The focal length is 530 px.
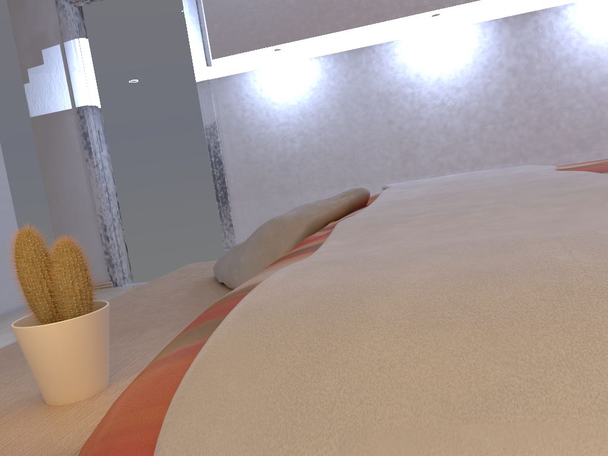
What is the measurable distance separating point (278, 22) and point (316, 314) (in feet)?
9.85

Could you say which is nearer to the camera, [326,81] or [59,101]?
[326,81]

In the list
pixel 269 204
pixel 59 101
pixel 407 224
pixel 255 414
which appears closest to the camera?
pixel 255 414

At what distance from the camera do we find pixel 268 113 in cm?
341

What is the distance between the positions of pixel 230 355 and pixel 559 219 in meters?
0.39

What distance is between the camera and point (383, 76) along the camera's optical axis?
3206mm

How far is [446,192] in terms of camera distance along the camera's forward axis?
1.19 metres

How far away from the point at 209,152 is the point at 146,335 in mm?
2521

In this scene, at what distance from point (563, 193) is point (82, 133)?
3608 millimetres

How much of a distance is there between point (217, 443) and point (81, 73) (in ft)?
12.7

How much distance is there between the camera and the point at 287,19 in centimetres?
308

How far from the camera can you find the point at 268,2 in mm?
3088

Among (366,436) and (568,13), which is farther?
(568,13)

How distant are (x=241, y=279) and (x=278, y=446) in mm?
1092

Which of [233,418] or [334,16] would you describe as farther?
[334,16]

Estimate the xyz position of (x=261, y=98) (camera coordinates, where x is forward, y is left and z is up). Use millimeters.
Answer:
(3404, 274, 835)

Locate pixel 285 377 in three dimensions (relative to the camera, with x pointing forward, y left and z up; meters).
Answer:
(0.33, 0.01, -0.10)

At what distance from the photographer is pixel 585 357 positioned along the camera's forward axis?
293 millimetres

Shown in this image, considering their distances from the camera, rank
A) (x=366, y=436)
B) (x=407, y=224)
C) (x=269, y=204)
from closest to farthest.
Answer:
1. (x=366, y=436)
2. (x=407, y=224)
3. (x=269, y=204)

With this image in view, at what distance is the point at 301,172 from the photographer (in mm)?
3405

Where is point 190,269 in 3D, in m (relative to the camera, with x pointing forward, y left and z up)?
(2.01, 0.43, -0.16)

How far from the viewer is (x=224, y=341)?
0.38 metres

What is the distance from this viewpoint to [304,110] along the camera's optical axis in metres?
3.35
